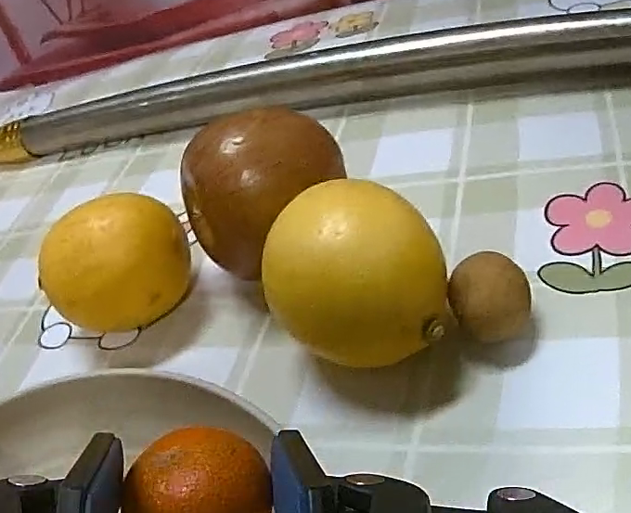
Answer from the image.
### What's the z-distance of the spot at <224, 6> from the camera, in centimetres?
Approximately 70.7 cm.

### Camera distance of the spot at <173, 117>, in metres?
Depth: 0.399 m.

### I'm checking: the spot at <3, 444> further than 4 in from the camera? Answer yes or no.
Yes

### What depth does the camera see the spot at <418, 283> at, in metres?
0.198 m or so.

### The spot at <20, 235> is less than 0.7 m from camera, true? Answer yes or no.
Yes

